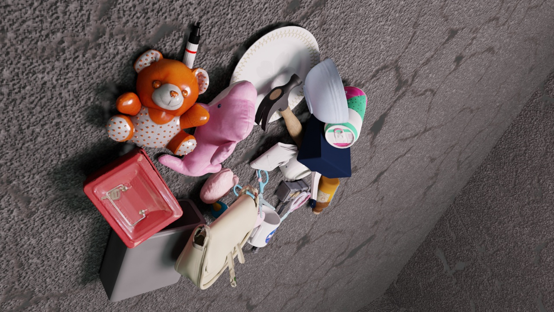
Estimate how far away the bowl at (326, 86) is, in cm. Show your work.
Edge pixels: (326, 58), (343, 123)
Physical size across the view ≈ 15.2 cm
Size in pixels = √((343 - 326)² + (123 - 58)²) = 67 px
Focal length ≈ 400 px
Distance from the camera = focal length × physical size / size in pixels = 400 × 15.2 / 67 = 90.7 cm
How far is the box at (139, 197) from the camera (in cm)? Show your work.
Edge pixels: (110, 164), (155, 233)
Physical size across the view ≈ 15.7 cm
Size in pixels = √((155 - 110)² + (233 - 164)²) = 82 px
Distance from the camera = focal length × physical size / size in pixels = 400 × 15.7 / 82 = 76.6 cm
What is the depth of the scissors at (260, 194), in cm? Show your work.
Edge pixels: (237, 184), (261, 216)
Physical size across the view ≈ 10.7 cm
Size in pixels = √((261 - 237)² + (216 - 184)²) = 40 px
Distance from the camera = focal length × physical size / size in pixels = 400 × 10.7 / 40 = 107.0 cm
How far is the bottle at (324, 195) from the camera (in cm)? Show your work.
Edge pixels: (325, 177), (317, 214)
Physical size across the view ≈ 13.0 cm
Size in pixels = √((325 - 317)² + (214 - 177)²) = 38 px
Distance from the camera = focal length × physical size / size in pixels = 400 × 13.0 / 38 = 136.8 cm
